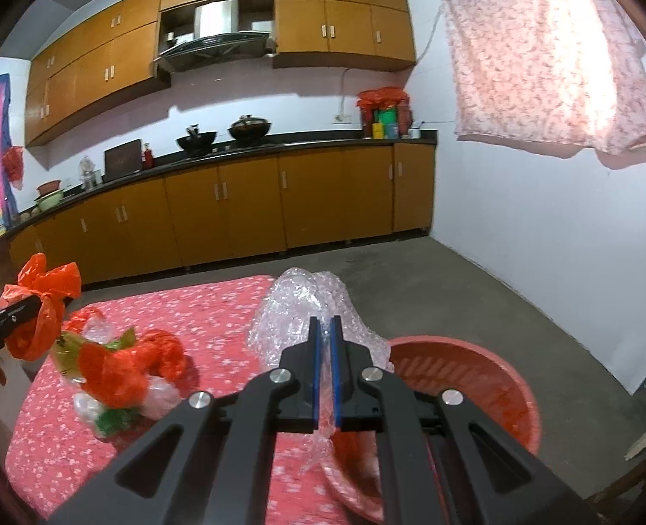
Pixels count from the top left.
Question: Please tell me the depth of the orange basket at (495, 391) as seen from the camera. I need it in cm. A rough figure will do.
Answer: around 27cm

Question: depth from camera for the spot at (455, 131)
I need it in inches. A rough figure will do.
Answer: around 55in

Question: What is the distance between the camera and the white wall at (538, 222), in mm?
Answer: around 952mm

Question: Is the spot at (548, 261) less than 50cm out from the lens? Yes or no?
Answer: no

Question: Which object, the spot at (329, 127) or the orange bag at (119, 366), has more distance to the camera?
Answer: the spot at (329, 127)

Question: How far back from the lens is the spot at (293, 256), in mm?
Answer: around 1805mm

